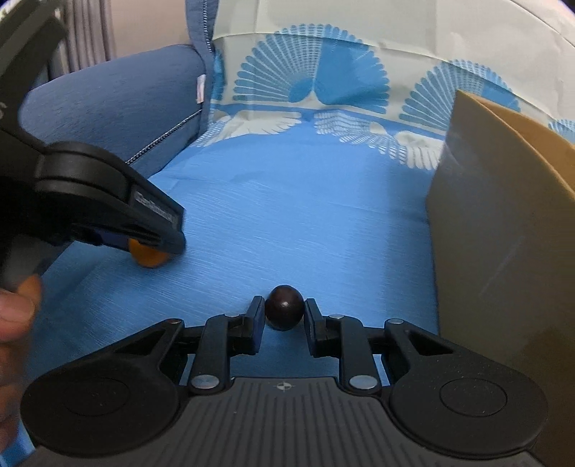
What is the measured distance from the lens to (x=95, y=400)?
4.1cm

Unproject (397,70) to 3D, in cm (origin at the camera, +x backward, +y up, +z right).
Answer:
(-36.0, 28.9, 19.2)

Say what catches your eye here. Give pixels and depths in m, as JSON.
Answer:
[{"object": "small dark round fruit", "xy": [284, 307], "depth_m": 0.132}, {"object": "brown cardboard box", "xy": [496, 234], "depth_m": 0.119}, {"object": "orange fruit", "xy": [149, 259], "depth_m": 0.188}]

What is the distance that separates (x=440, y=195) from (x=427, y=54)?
1.008 feet

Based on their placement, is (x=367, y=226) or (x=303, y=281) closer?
(x=303, y=281)

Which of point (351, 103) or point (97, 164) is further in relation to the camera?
point (351, 103)

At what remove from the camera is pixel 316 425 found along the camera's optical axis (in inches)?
1.72

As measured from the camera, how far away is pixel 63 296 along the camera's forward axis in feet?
0.549

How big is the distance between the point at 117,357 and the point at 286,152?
1.066ft

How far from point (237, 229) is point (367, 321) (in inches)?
5.37

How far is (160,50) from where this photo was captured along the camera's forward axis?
348 mm

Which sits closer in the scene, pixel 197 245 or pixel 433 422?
pixel 433 422

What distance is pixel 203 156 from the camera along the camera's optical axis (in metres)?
0.325

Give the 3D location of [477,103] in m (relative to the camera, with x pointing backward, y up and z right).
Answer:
(-0.152, 0.110, 0.154)

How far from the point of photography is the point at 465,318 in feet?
0.441

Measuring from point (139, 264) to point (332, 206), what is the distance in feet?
0.612

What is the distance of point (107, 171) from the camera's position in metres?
0.079

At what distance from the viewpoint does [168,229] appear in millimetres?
133
